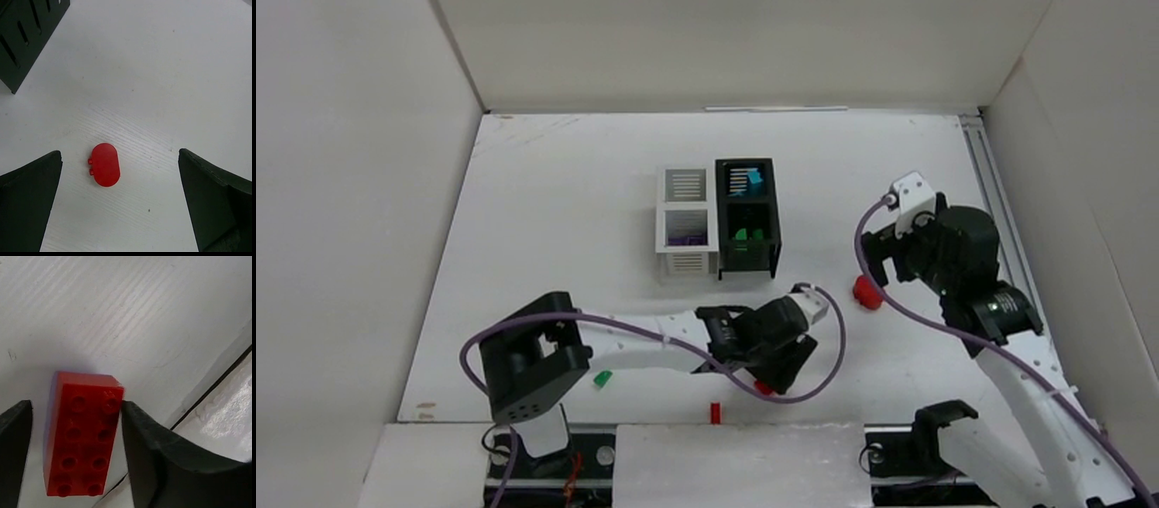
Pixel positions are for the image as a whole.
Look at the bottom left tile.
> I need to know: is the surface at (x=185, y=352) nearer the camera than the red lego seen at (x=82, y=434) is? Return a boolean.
False
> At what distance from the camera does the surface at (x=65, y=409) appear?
13.6 cm
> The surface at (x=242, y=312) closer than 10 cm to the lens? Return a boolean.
False
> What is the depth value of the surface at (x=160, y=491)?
6.6 cm
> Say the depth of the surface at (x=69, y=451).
14.3 cm
